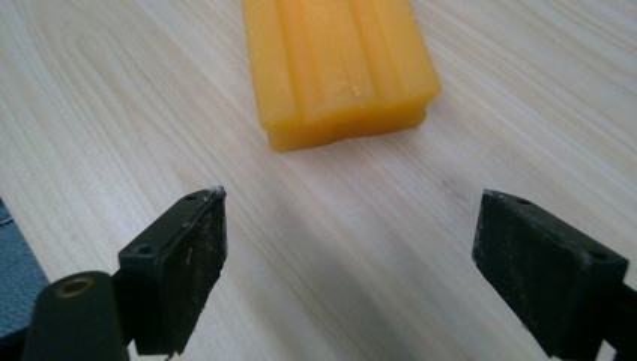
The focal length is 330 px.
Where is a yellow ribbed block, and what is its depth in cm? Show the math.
Pixel: (346, 83)
Opposite edges: (253, 77), (427, 53)
Span in the image = sqrt((427 - 253)^2 + (77 - 53)^2) = 176 px
Real span: about 6.9 cm
Depth = focal length * real span / span in the image = 330 * 6.9 / 176 = 12.9 cm
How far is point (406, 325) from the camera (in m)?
0.12
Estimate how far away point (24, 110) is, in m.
0.16
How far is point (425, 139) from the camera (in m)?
0.15
